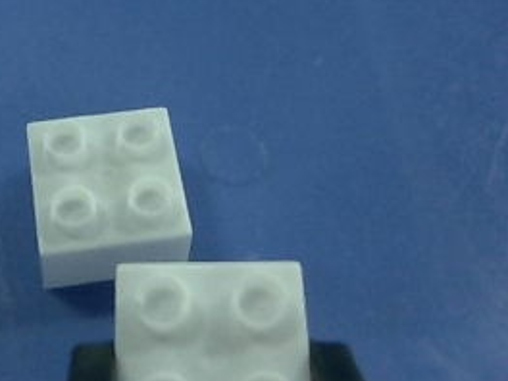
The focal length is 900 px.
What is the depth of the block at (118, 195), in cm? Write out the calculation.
Actual span ~ 3.1 cm
Endpoints: (35, 206), (182, 187)
Span in the image = sqrt((182 - 35)**2 + (206 - 187)**2) = 148 px
Depth = focal length * actual span / span in the image = 900 * 3.1 / 148 = 18.9 cm
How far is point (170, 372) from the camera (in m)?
0.146
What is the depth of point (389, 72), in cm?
23.5
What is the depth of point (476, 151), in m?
0.222
